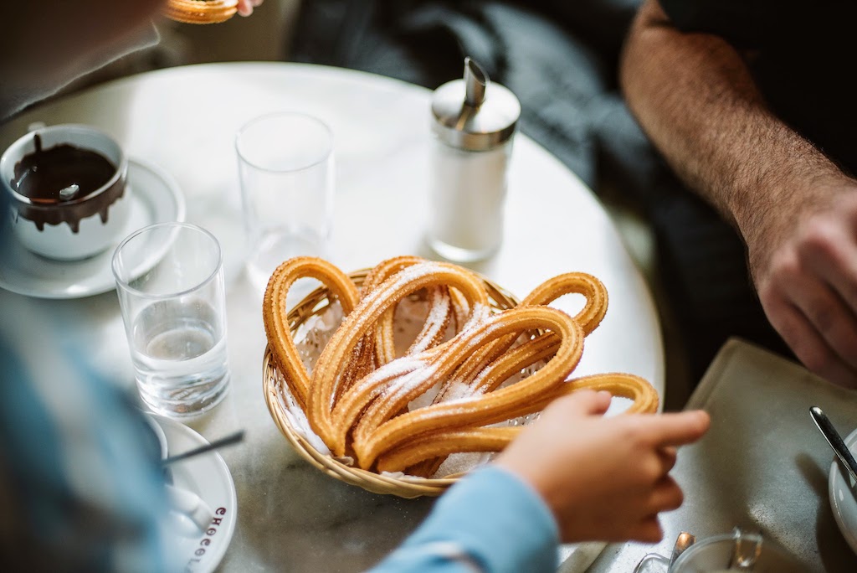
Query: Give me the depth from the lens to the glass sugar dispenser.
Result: About 91.2 centimeters.
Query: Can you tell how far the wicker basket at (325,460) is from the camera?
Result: Its depth is about 73.1 centimeters.
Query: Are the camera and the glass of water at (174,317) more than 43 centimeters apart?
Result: Yes
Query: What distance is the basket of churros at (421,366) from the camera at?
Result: The basket of churros at (421,366) sits about 78.2 centimeters away.
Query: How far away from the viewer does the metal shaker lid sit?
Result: Roughly 89.6 centimeters.
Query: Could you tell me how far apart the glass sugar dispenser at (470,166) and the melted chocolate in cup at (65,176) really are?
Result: Roughly 29.7 centimeters.
